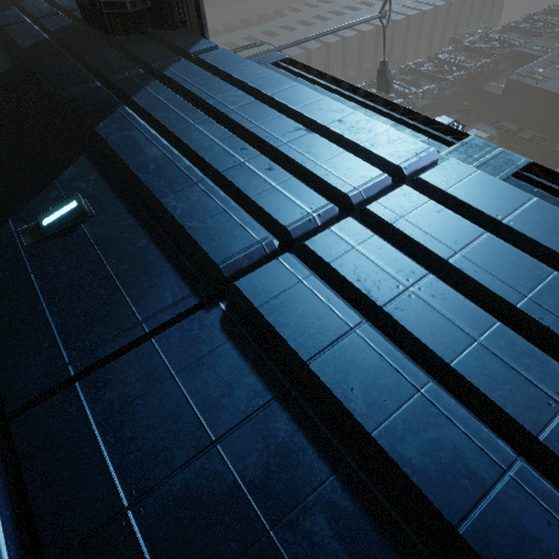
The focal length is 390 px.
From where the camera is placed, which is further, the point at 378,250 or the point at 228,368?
the point at 378,250

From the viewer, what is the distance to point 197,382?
11.5ft

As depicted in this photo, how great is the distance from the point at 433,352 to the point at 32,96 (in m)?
9.00

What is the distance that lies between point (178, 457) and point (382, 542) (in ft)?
5.23

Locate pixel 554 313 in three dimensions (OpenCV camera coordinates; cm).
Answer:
(248, 30, 350)

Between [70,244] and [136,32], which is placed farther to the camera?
[136,32]

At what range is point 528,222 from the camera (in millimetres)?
4281

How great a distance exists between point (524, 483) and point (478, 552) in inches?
22.5

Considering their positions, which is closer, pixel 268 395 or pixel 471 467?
pixel 471 467

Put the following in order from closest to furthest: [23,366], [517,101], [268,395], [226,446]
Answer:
[226,446], [268,395], [23,366], [517,101]

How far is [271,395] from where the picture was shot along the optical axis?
3.38 m

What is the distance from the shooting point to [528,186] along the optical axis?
17.7ft

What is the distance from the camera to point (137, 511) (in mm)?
2872

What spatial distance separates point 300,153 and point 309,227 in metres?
1.51

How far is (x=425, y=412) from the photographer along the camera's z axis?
2990 mm

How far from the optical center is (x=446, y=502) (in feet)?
8.53

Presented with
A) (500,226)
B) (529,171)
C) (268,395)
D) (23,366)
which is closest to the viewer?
(268,395)

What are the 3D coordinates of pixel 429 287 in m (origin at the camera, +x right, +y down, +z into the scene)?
(1.46, 0.08, 3.77)

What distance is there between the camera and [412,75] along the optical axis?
35509 mm

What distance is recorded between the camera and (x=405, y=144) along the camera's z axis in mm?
5468

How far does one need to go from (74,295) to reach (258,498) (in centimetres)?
290

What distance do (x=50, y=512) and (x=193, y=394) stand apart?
1.28 meters

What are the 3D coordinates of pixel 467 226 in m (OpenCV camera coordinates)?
(2.10, -0.60, 4.30)
